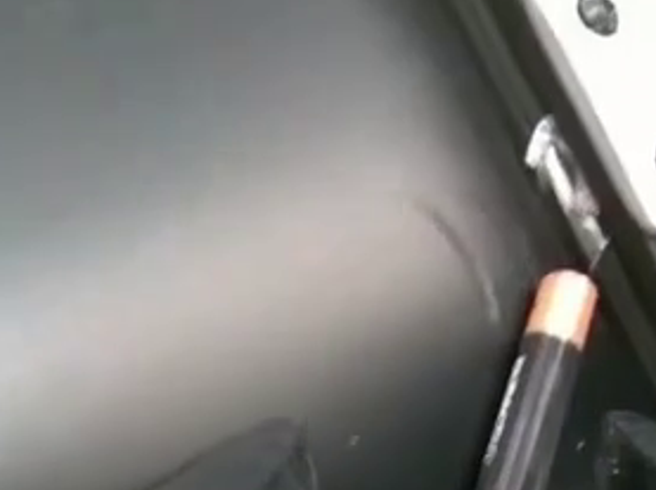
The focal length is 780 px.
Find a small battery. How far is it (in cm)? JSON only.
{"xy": [541, 382], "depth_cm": 12.4}
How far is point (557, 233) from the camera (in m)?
0.15
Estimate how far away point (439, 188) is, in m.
0.14
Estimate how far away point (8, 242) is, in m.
0.10
